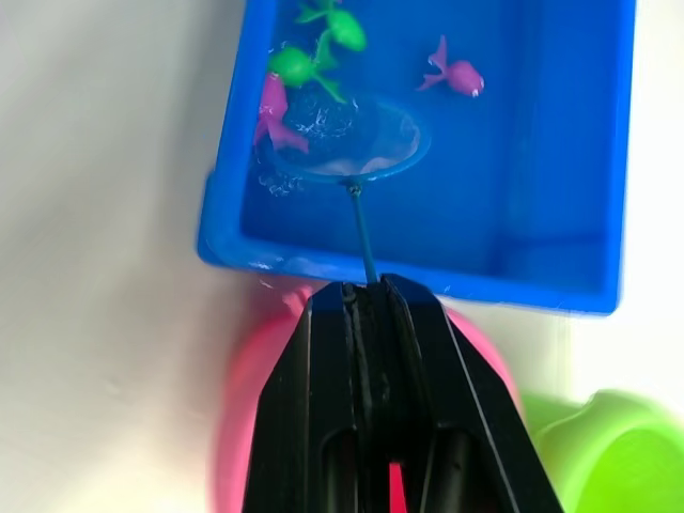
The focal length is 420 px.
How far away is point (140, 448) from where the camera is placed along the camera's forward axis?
202 millimetres

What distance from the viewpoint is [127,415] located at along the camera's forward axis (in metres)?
0.201

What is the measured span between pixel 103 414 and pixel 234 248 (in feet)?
0.411

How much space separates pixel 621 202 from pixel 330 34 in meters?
0.170

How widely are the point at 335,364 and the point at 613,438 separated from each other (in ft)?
0.622

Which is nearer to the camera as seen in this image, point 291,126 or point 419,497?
point 419,497

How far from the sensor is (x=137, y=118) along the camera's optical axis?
20.9 centimetres

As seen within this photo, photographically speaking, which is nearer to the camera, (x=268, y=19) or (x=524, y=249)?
(x=268, y=19)

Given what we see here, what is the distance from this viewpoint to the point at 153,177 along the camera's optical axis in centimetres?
20.9

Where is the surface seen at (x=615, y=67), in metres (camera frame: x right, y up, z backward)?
(0.141, 0.096, -0.213)

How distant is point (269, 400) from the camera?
0.199 feet

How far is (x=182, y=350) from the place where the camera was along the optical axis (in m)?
0.210

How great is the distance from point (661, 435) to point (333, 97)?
0.749 ft

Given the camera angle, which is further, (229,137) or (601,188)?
(601,188)

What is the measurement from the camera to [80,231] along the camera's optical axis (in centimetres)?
19.9

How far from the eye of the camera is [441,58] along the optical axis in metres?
0.243

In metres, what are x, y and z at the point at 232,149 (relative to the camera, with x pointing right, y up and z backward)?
(-0.037, 0.035, -0.140)

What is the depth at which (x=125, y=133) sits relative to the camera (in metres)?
0.207

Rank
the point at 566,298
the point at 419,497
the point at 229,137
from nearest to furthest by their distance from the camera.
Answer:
1. the point at 419,497
2. the point at 229,137
3. the point at 566,298

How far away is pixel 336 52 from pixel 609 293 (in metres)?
0.182

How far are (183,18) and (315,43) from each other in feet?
0.237

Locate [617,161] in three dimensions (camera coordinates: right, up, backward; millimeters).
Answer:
(137, 46, -207)

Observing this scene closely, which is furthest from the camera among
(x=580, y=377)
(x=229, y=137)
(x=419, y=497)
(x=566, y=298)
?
(x=580, y=377)
